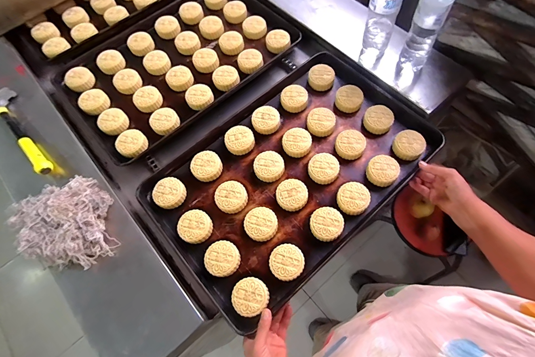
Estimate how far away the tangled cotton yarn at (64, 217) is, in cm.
55.8
